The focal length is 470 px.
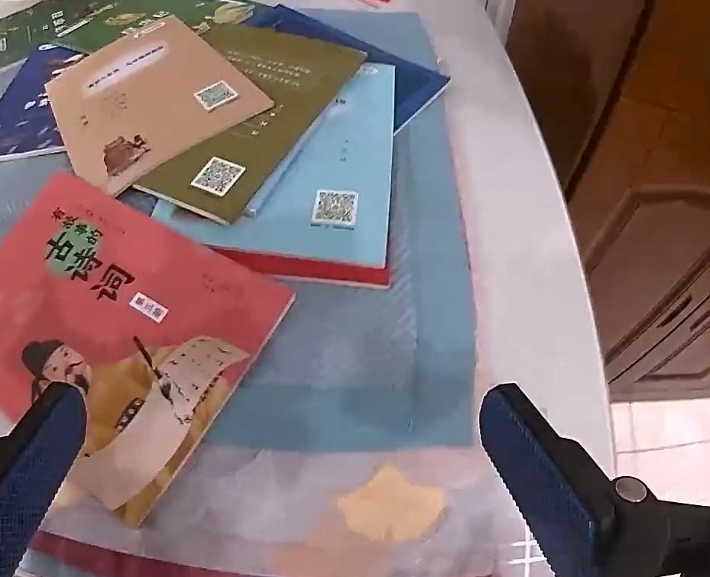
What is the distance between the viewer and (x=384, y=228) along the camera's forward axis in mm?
243

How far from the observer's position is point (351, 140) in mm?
273

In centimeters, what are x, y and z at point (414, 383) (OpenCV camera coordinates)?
(2.7, 4.1, 20.3)

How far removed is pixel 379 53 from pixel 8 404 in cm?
34.2

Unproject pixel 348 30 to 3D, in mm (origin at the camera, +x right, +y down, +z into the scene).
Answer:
(1, -223, 368)

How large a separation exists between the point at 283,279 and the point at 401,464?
0.103 meters

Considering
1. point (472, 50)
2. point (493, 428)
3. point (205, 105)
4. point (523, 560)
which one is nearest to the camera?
point (493, 428)

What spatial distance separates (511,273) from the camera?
0.773 feet

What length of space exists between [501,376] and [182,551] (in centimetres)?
15.5

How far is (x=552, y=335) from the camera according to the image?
0.719ft

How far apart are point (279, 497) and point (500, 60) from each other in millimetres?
357

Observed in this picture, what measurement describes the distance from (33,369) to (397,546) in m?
0.181

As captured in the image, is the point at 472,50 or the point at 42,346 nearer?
the point at 42,346

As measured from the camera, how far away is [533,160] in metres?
0.283

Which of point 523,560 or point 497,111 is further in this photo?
point 497,111

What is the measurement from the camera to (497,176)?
0.271 meters

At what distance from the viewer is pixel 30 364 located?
7.27 inches

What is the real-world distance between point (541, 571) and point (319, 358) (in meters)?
0.138

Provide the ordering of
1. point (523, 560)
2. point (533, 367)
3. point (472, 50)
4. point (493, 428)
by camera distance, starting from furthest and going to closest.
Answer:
point (472, 50) → point (533, 367) → point (523, 560) → point (493, 428)

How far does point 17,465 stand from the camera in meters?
0.063

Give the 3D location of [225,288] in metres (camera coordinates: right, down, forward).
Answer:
(-0.061, 0.000, 0.217)

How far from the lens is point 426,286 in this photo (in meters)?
0.228
